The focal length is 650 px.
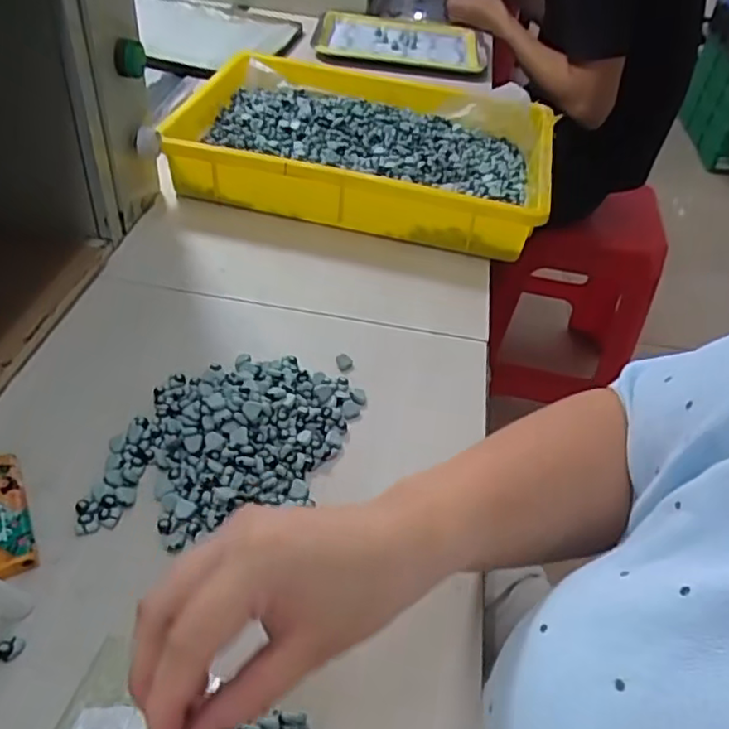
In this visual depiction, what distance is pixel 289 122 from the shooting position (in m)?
0.727

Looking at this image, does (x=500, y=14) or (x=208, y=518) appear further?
(x=500, y=14)

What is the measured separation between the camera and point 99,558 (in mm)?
362

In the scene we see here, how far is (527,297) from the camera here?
1.705 m

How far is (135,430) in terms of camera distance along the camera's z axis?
1.384 feet

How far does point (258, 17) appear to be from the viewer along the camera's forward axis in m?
1.067

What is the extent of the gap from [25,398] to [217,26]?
0.868 metres

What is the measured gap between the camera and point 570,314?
1743 millimetres

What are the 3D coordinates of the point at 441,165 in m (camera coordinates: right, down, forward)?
(0.084, -0.219, 0.709)

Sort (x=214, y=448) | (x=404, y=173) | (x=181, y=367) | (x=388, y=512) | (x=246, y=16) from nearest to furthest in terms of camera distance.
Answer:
1. (x=388, y=512)
2. (x=214, y=448)
3. (x=181, y=367)
4. (x=404, y=173)
5. (x=246, y=16)

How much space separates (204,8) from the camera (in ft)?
3.491

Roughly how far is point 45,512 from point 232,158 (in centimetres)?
35.1

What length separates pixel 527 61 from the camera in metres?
1.036

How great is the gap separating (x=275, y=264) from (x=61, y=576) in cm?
31.0

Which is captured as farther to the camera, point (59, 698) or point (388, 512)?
point (59, 698)

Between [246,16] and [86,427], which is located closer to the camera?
[86,427]

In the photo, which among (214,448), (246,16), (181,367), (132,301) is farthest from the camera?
(246,16)

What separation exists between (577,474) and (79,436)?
1.011 feet

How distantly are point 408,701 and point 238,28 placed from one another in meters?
1.060

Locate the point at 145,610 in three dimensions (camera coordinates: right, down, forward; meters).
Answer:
(-0.080, 0.090, 0.237)

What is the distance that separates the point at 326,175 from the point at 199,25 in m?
0.681

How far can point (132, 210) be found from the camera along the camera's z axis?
1.942ft

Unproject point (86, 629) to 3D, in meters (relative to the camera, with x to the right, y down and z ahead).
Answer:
(-0.144, 0.137, 0.333)
